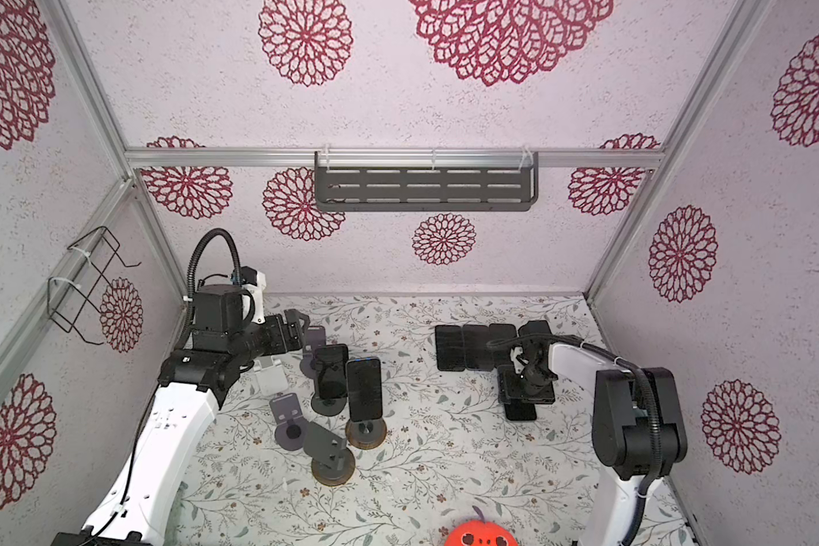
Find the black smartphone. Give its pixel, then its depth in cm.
(450, 354), 110.2 cm
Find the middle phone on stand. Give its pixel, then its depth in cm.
(366, 375), 85.8 cm
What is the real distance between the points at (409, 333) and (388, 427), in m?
0.289
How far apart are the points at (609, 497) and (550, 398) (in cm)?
34.0
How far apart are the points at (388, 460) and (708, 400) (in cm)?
66.4
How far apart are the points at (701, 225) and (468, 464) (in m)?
0.693
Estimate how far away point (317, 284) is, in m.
1.267
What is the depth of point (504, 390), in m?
0.949
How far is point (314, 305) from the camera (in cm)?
122.5
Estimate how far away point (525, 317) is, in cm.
119.8
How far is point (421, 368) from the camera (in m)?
1.083
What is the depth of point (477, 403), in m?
1.019
